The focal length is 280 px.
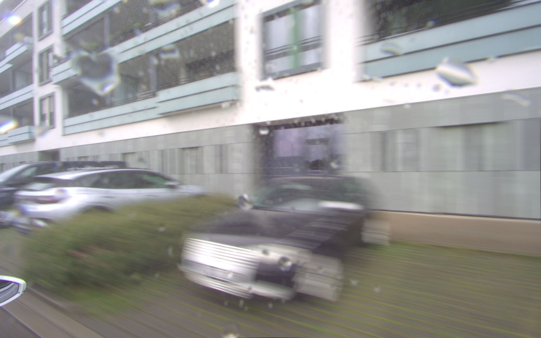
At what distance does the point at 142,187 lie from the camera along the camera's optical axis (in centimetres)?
671

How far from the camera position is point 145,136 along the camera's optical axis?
50.4 ft

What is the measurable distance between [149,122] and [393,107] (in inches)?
488

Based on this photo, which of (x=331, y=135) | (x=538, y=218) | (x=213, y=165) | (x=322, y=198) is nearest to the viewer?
(x=322, y=198)

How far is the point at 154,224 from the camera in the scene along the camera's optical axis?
417cm

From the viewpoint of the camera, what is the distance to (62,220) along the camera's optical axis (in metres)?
4.45

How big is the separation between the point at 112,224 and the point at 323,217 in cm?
298

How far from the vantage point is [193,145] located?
43.9ft

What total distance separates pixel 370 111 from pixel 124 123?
46.9 feet

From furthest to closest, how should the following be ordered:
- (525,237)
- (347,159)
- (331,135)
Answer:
(331,135) → (347,159) → (525,237)

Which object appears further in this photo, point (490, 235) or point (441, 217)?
point (441, 217)

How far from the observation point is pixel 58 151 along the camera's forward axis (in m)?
24.3

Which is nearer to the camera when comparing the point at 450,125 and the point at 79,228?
the point at 79,228

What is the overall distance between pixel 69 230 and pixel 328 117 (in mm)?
8600

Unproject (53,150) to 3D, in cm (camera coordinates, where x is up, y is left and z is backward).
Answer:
(190, 1812, -2302)

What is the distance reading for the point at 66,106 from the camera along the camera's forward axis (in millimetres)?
20897

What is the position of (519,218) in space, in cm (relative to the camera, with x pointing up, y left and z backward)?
(-111, -637, -709)

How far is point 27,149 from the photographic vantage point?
24.6 m

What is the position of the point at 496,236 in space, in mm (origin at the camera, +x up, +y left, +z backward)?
(-1245, -4666, -5728)

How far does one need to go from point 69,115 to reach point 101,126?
17.5 ft

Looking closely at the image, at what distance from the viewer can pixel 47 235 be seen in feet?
12.6

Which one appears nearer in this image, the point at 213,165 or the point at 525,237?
the point at 525,237

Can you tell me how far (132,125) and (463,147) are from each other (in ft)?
52.2
